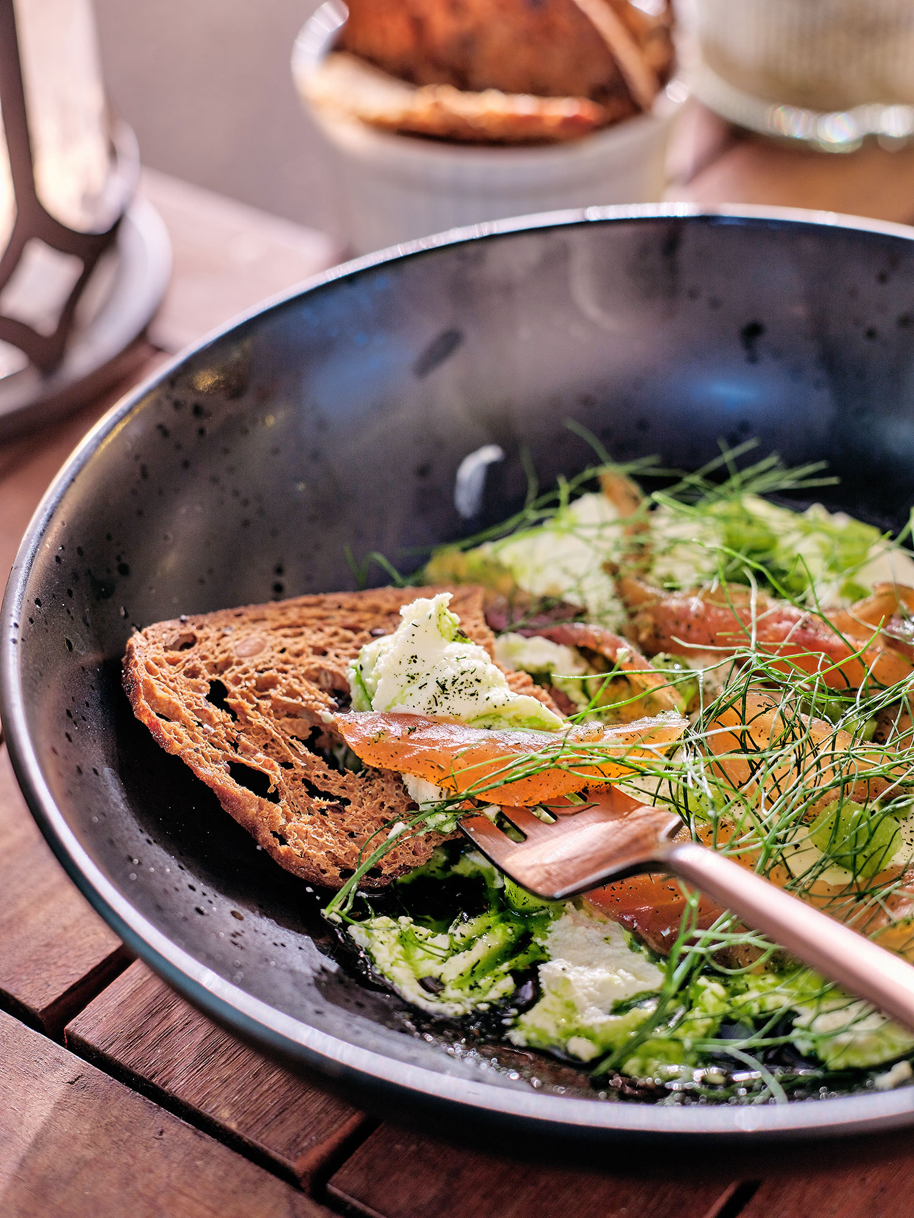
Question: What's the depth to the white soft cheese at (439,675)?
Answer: It's roughly 32.7 centimeters from the lens.

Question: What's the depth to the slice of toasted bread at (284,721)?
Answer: It's roughly 34.3 centimeters from the lens.

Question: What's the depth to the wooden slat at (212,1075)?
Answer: It's roughly 31.0 centimeters from the lens.

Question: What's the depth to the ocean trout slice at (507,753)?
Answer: It's roughly 31.9 centimeters from the lens.

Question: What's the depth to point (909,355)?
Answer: It's roughly 39.3 centimeters from the lens.

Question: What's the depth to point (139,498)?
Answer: It's roughly 34.9 centimeters from the lens.

